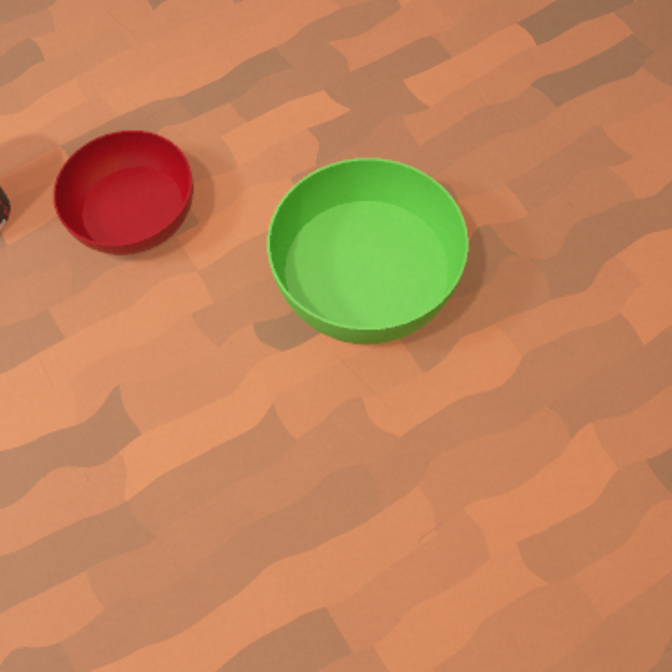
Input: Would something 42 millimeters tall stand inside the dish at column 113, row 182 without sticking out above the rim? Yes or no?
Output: no
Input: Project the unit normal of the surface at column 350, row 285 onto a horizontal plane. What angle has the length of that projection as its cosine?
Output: 90 deg
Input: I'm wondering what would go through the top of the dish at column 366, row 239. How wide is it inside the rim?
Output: 122 millimeters
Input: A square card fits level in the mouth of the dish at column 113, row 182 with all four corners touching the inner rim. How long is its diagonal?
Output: 92 millimeters
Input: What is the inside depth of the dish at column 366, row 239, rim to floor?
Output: 37 millimeters
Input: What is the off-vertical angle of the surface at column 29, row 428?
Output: 90 deg
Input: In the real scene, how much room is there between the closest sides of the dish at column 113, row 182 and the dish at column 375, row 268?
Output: 61 millimeters
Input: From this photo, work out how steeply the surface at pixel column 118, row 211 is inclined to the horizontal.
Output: 0 deg
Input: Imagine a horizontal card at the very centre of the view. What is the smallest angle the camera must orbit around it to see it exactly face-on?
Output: 25 deg
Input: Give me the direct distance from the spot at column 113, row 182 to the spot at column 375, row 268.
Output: 201 millimeters
